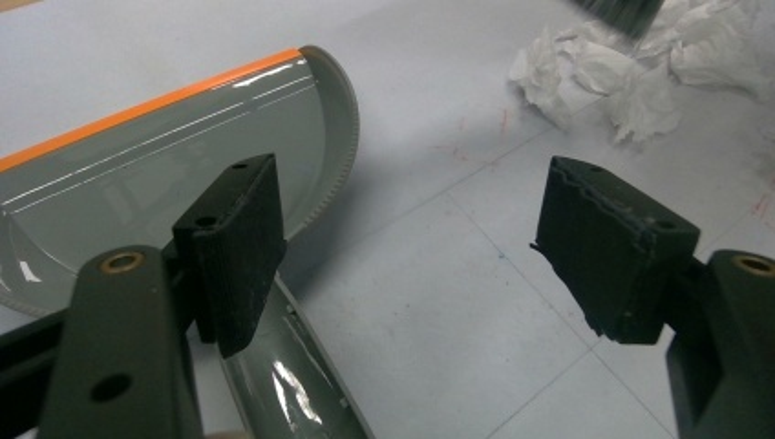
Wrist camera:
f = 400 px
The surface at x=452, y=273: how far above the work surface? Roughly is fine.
around 0 mm
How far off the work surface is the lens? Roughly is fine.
around 157 mm
